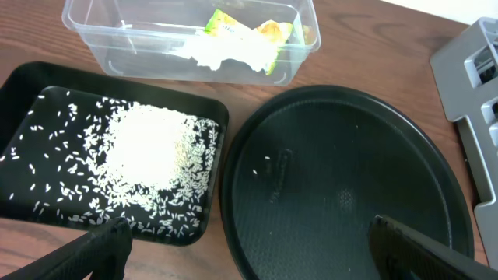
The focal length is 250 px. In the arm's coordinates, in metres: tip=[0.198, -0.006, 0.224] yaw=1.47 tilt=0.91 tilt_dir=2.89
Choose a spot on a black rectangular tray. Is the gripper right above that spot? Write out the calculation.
Black rectangular tray: at (39, 78)
Where the gripper would land: (209, 249)
Gap right in the picture ≈ -0.247 m
Gap up in the picture ≈ 0.206 m
Picture right, in the arm's axes = (cos(yaw), sin(yaw)) = (cos(1.47), sin(1.47)) = (0.101, 0.995)
Picture up, in the arm's axes = (-sin(yaw), cos(yaw)) = (-0.995, 0.101)
Move = gap right × picture right + gap up × picture up = -0.247 × (0.101, 0.995) + 0.206 × (-0.995, 0.101) = (-0.230, -0.225) m
New position = tip + move = (0.198, -0.006) + (-0.230, -0.225) = (-0.032, -0.231) m
Length of the move = √((-0.230)² + (-0.225)²) = 0.322 m
Lined up (within 0.02 m)? 0.322 ≥ 0.02, so no
